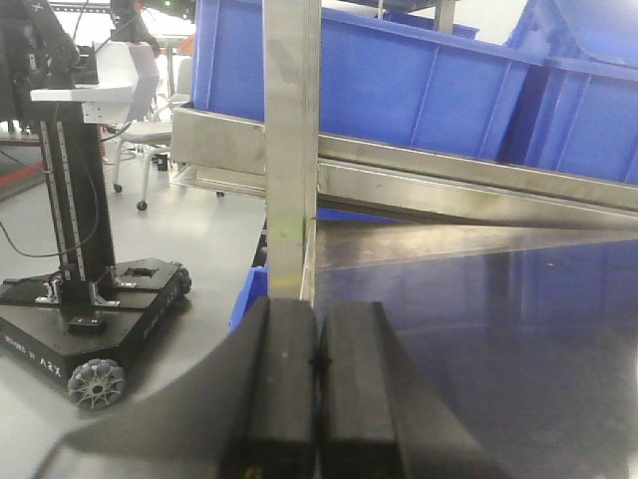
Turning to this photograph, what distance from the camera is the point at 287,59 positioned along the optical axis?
0.551 m

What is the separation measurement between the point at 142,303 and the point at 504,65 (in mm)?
1419

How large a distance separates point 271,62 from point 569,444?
17.66 inches

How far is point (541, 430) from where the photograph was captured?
28.0 centimetres

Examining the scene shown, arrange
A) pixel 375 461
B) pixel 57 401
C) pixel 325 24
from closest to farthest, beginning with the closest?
pixel 375 461, pixel 325 24, pixel 57 401

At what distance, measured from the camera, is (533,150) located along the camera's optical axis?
2.250ft

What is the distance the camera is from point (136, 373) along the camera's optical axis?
1500 millimetres

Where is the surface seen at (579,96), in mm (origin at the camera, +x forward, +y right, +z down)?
(644, 355, -157)

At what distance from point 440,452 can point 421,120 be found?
64.8 centimetres

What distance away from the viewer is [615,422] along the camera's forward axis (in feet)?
0.947

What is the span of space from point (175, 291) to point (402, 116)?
144.3 centimetres

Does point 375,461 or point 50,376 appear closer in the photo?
point 375,461

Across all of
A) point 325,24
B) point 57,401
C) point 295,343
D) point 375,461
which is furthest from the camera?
point 57,401

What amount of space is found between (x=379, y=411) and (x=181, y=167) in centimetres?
64.7

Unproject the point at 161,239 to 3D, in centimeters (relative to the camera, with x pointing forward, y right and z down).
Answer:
(243.2, -71.1, 10.9)

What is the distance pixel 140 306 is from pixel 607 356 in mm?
1549

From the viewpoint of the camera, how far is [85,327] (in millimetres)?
1541

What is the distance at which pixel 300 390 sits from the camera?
3.31 inches

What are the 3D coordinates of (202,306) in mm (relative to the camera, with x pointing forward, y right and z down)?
(1852, -388, 338)

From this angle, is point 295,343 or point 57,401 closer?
point 295,343

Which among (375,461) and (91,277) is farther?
(91,277)

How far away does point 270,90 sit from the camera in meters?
0.562

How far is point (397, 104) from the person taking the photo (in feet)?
2.195
